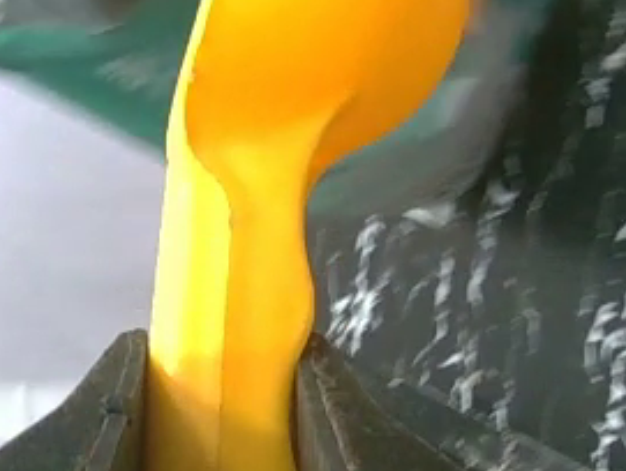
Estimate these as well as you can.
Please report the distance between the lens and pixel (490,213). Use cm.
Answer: 56.8 cm
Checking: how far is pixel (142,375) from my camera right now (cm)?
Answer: 11.9 cm
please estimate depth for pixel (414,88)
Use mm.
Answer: 145 mm
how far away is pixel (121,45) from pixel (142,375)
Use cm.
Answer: 24.8 cm
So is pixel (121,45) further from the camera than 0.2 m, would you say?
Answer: yes
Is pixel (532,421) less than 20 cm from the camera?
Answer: no
